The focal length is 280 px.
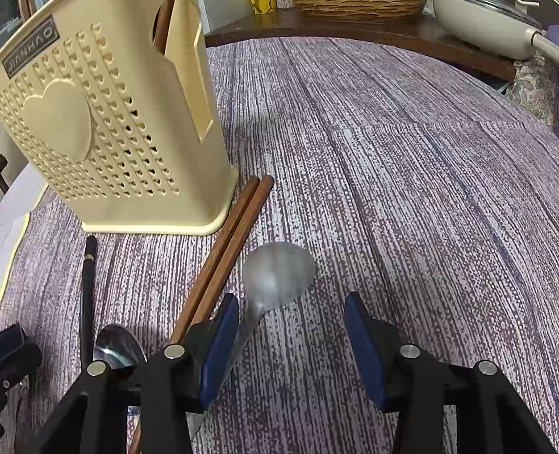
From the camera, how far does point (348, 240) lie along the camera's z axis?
15.1cm

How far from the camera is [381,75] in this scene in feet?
0.94

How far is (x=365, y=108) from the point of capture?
0.23 metres

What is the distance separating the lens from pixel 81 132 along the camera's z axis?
105 mm

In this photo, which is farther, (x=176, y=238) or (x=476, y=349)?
(x=176, y=238)

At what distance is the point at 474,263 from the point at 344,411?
109mm

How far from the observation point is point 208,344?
83mm

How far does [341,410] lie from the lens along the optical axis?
98 millimetres

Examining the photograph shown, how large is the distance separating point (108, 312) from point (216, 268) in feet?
0.25

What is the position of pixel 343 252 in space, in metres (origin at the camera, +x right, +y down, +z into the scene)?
(0.035, 0.014, 0.147)

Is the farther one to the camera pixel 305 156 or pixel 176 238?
pixel 305 156

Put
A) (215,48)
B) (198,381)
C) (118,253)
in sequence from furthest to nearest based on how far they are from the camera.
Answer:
(215,48) > (118,253) > (198,381)

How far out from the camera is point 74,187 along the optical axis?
0.483 ft

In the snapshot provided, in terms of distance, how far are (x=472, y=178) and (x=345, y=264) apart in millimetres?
126

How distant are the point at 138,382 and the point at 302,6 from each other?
76.9 cm

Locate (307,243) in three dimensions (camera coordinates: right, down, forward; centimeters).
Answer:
(1.6, 0.9, 15.4)

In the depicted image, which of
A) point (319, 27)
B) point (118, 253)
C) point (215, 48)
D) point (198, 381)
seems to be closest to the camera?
point (198, 381)

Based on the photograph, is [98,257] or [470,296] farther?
[98,257]

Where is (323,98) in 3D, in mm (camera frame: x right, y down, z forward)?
(44, -129, 253)

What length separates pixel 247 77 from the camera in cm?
31.6

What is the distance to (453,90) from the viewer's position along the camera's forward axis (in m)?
0.26

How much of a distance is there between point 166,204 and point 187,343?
9.2 cm

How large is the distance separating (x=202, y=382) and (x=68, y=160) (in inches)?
5.63
